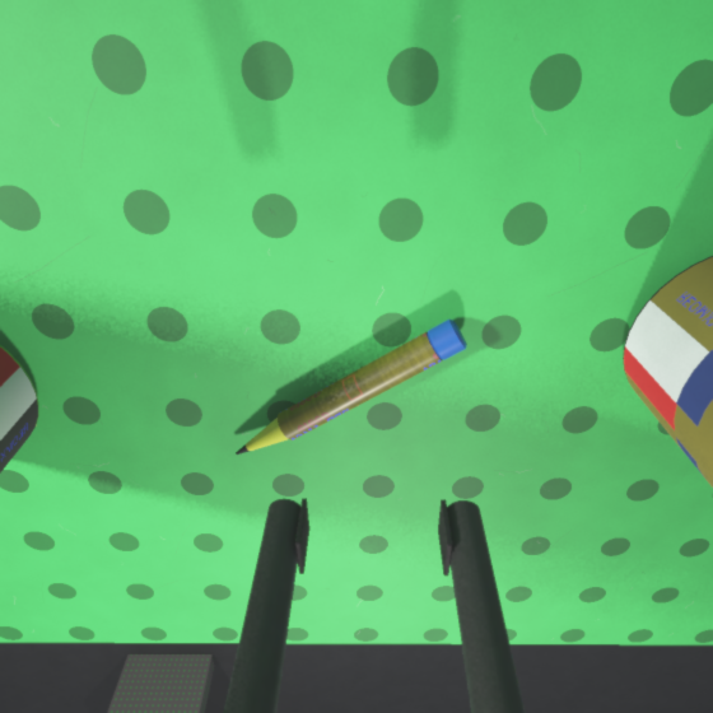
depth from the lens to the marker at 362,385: 7.8 in
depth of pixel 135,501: 9.8 in
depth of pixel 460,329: 7.9 in
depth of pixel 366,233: 7.0 in
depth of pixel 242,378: 8.3 in
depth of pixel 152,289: 7.4 in
